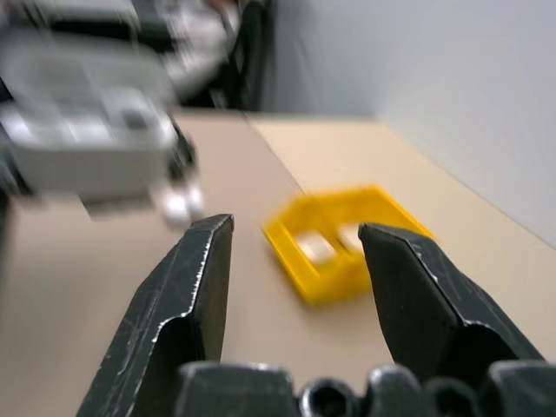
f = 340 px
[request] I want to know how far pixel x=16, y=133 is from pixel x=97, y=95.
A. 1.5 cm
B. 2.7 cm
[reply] B
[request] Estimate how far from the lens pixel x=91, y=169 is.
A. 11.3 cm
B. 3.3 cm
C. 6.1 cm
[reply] A
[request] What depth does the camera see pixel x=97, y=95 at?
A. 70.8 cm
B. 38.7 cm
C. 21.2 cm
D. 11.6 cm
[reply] D
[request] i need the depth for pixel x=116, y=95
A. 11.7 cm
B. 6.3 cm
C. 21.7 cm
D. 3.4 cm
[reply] A
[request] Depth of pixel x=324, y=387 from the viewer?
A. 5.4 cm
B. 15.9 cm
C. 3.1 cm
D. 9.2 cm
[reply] A
